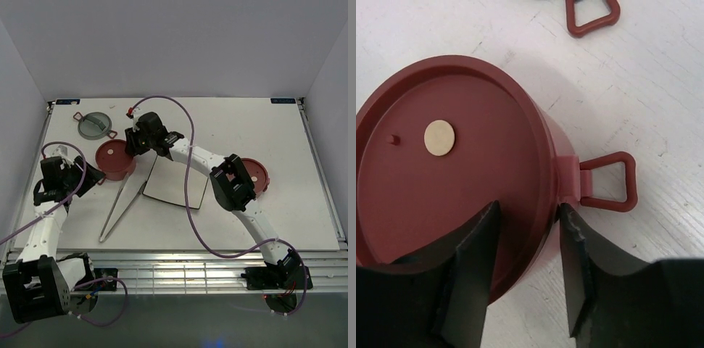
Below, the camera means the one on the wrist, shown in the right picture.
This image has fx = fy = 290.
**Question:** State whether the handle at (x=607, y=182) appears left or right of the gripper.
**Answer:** right

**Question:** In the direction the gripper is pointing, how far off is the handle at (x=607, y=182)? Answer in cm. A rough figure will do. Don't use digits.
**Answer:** four centimetres

